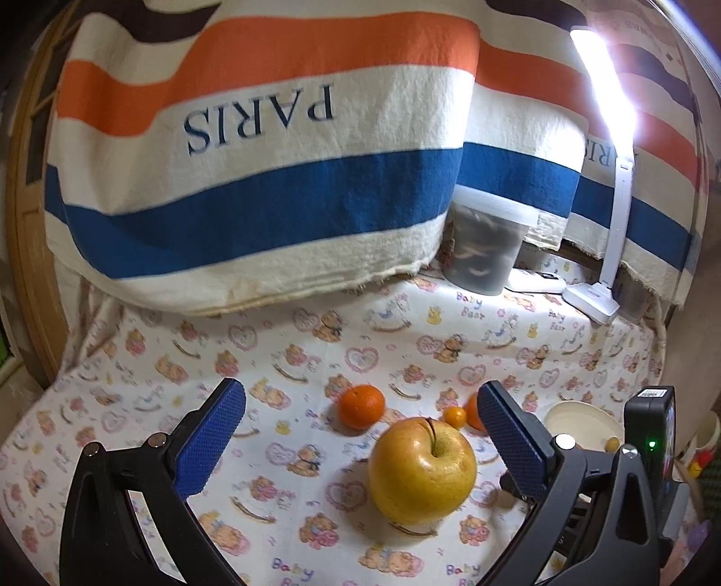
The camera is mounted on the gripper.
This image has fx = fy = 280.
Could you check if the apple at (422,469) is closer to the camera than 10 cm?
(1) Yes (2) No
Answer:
2
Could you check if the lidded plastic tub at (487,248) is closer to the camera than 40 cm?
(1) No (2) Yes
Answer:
2
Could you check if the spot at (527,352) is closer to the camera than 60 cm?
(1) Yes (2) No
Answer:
1
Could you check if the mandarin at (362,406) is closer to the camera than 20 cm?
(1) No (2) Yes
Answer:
1
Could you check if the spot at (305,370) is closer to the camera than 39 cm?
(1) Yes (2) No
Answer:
1
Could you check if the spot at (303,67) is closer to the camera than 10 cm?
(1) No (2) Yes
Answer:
1
